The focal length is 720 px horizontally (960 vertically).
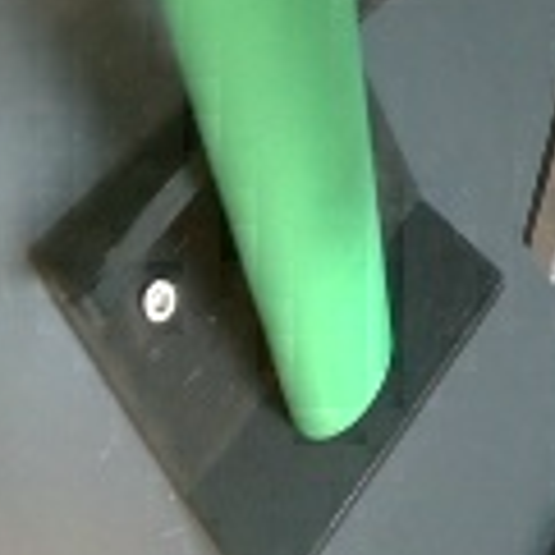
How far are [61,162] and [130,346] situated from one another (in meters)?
0.046

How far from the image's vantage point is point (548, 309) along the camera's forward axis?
320mm

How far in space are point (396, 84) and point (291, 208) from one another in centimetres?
12.4

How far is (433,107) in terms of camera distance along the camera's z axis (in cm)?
28.0

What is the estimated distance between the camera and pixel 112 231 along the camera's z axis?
0.572 feet

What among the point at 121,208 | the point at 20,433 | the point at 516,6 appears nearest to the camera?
the point at 121,208

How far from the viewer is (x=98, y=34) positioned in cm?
22.1

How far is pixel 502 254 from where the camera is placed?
0.304 m

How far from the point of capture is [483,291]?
9.97 inches

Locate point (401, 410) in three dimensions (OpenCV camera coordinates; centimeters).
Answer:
(4.2, 3.3, 24.1)

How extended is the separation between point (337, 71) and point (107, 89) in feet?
0.330

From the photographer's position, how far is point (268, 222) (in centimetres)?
16.7

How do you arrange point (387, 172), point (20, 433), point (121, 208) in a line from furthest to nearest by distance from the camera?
1. point (387, 172)
2. point (20, 433)
3. point (121, 208)

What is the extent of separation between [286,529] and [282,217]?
0.315ft

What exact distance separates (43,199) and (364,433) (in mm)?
115

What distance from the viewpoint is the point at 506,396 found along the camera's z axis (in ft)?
1.023

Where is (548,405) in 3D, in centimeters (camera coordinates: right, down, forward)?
(12.5, 4.5, 32.4)

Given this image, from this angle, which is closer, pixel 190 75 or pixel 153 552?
pixel 190 75

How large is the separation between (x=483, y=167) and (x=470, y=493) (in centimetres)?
10.5

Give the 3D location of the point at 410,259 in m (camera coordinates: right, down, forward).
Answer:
(0.050, -0.005, 0.264)

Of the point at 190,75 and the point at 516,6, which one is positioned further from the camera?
the point at 516,6

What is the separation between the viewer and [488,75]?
0.959ft

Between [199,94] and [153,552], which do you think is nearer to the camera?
[199,94]
